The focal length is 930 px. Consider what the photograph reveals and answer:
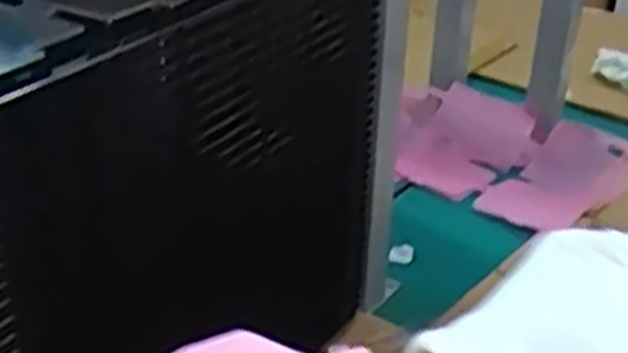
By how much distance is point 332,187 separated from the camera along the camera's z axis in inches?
22.73

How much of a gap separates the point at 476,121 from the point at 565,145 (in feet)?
0.301

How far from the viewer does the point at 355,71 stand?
0.554 m

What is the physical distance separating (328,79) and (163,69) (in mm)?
151

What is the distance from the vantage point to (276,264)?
569mm

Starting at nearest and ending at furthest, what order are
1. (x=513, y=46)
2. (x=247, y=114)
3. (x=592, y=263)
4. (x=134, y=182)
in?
(x=592, y=263) → (x=134, y=182) → (x=247, y=114) → (x=513, y=46)

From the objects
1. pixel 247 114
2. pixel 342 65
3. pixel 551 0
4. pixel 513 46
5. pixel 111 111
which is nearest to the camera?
pixel 111 111

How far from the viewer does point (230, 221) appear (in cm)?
50.2

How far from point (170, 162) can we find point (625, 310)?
0.752 feet

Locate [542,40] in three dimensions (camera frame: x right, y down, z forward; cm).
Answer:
(21.7, -12.9, 88.2)

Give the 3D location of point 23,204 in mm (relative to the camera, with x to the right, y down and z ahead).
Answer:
(-108, 10, 349)

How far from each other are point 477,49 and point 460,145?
0.819ft

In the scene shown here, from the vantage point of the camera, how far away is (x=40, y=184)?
35.3 cm

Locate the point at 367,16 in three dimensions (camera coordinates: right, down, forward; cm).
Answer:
(3.2, -9.5, 55.2)

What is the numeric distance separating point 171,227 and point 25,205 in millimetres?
114

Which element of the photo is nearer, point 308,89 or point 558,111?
point 308,89

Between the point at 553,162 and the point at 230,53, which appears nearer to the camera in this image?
the point at 230,53

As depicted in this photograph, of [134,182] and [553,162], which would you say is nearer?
[134,182]

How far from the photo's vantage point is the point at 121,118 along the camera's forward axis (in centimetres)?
38.1

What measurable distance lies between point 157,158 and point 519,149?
1.815 feet

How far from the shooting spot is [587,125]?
3.018ft

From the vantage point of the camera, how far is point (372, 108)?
591mm

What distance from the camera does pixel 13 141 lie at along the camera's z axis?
32.6 cm
